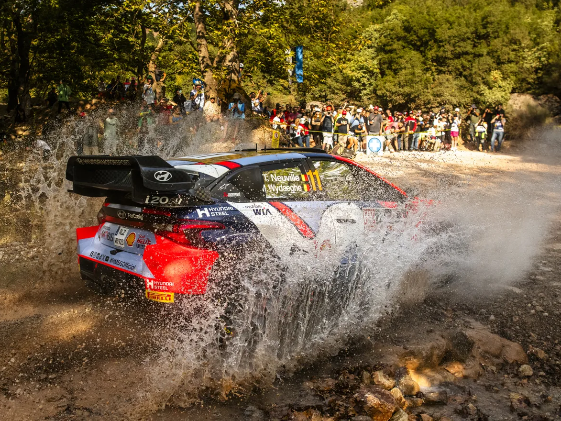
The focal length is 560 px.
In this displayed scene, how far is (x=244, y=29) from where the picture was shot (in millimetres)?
18728

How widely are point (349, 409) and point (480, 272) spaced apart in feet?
12.3

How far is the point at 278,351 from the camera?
4.61 m

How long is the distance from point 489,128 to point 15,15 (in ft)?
67.9

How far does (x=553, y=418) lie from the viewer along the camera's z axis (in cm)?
395

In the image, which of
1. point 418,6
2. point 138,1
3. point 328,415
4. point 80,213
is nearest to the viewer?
point 328,415

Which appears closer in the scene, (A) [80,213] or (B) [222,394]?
(B) [222,394]

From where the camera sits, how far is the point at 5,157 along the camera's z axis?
18905 mm

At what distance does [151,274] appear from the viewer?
4439 millimetres

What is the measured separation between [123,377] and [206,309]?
797 mm

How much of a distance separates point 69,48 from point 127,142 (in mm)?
10087

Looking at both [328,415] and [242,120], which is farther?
[242,120]

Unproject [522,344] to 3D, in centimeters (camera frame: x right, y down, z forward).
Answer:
(220, 122, 510)

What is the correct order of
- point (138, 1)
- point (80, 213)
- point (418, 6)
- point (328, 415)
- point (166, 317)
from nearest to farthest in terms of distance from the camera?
1. point (328, 415)
2. point (166, 317)
3. point (80, 213)
4. point (138, 1)
5. point (418, 6)

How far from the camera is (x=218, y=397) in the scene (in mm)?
3991

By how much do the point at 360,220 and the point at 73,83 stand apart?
23449 mm

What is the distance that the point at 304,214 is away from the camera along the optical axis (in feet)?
16.9

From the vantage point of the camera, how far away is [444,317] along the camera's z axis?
18.5ft

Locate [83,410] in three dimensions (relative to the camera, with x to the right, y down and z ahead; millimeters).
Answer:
(-1337, 1355, 3737)

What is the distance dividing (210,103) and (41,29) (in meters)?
9.60

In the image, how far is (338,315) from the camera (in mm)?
5201

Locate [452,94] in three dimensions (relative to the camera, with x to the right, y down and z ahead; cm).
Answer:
(951, -639, 3090)

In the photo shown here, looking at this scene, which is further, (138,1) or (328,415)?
(138,1)
